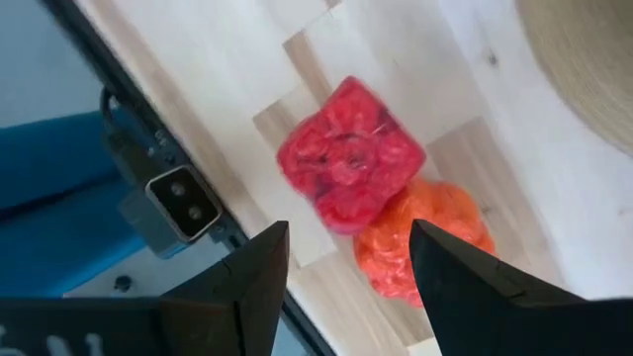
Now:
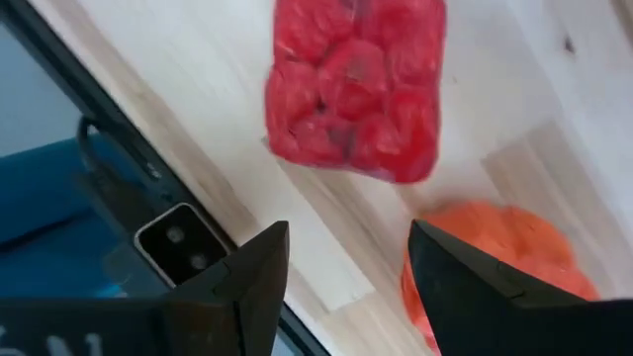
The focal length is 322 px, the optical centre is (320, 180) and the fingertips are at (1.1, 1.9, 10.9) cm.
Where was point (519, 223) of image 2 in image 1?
[444, 193]
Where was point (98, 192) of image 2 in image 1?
[116, 151]
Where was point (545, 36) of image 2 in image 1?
[473, 47]
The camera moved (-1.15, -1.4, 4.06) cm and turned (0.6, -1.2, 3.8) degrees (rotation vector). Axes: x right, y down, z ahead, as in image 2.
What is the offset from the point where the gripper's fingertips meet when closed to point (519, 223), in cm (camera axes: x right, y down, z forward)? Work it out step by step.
Match in image 1: (444, 193)
Lens distortion: small
With the camera's turn undone = (444, 193) rotated by (-0.6, 1.2, -3.8) degrees = (453, 188)
Parallax in x = 453 - 519 = -66 px
Pixels from centre = 453 - 320 = 133 px
Depth = (focal length * move right - pixels from centre * move ahead) / parallax = (322 * (-1.15) - 133 * 4.06) / (-66) = (-370.3 - 539.98) / (-66) = -910.28 / (-66) = 13.8 cm
Right of the camera = (x - centre x) * depth / focal length = (519 - 320) * 13.8 / 322 = 8.5 cm
Down from the camera = (y - centre y) * depth / focal length = (223 - 180) * 13.8 / 322 = 1.8 cm
Offset = (right, down, depth) - fingertips = (8.5, 1.8, 13.8) - (1.1, 1.9, 10.9) = (7.4, -0.1, 2.9) cm
Is that point where the fingertips would close? no
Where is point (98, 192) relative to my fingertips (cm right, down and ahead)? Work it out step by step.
Match in image 1: (116, 151)
Lens distortion: small
With the camera's turn undone = (116, 151) rotated by (-0.6, 1.2, -3.8) degrees = (124, 168)
Parallax in x = 124 - 98 = 26 px
Pixels from centre = 124 - 320 = -196 px
Depth = (focal length * move right - pixels from centre * move ahead) / parallax = (322 * (-1.15) - (-196) * 4.06) / 26 = (-370.3 - (-795.76)) / 26 = 425.46 / 26 = 16.4 cm
Right of the camera: about -11.5 cm
Down from the camera: about 0.6 cm
Offset = (right, down, depth) - fingertips = (-11.5, 0.6, 16.4) - (1.1, 1.9, 10.9) = (-12.6, -1.3, 5.5) cm
Is that point where the fingertips would close? no
